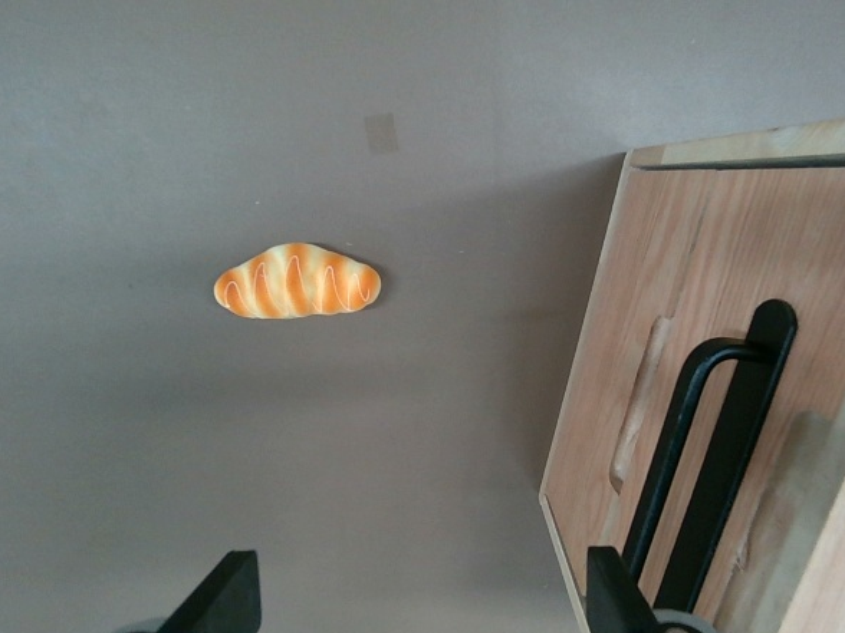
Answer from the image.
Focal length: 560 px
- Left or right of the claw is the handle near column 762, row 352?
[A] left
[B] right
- B
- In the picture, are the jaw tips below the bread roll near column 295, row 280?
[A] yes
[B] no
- A
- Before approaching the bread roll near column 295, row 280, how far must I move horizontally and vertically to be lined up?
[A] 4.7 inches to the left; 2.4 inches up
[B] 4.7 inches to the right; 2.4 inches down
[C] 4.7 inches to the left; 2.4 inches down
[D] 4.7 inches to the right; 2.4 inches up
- A
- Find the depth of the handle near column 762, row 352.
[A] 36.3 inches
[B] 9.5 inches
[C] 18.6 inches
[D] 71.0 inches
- B
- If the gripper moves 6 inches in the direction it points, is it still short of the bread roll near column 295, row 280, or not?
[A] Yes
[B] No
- A
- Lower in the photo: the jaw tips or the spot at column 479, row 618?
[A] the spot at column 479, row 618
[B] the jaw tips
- A
